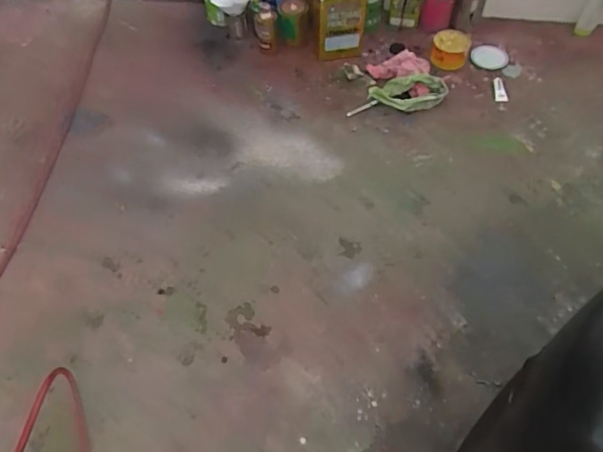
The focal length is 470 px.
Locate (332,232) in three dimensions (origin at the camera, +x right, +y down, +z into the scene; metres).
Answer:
(0.083, 0.019, 1.273)

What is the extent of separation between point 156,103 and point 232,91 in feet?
0.866

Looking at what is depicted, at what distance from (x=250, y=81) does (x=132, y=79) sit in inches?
19.25

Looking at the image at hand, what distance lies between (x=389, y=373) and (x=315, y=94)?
97.8 centimetres

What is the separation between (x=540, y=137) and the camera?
149.5cm

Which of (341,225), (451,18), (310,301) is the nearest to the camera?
(310,301)

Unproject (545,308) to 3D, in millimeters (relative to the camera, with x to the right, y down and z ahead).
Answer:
(601, 203, 1157)

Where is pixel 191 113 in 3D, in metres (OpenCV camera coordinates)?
(-0.375, -0.385, 1.605)

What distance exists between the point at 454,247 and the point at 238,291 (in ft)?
1.898

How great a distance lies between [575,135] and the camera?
150.5 cm

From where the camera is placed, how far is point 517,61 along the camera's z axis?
1770mm

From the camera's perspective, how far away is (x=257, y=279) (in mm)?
1191

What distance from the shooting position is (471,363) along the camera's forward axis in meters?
1.077

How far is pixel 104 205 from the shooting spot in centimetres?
133.8

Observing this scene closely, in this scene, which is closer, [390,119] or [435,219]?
[435,219]

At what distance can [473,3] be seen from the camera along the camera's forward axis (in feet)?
5.902

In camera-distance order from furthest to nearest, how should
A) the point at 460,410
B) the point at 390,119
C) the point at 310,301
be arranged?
the point at 390,119
the point at 310,301
the point at 460,410

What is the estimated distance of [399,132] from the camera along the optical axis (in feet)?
4.920

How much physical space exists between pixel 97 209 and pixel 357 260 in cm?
74.5

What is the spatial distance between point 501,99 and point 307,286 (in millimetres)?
995

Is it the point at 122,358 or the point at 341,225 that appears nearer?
the point at 122,358

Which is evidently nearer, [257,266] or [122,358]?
[122,358]

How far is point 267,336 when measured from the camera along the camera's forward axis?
110.5 cm
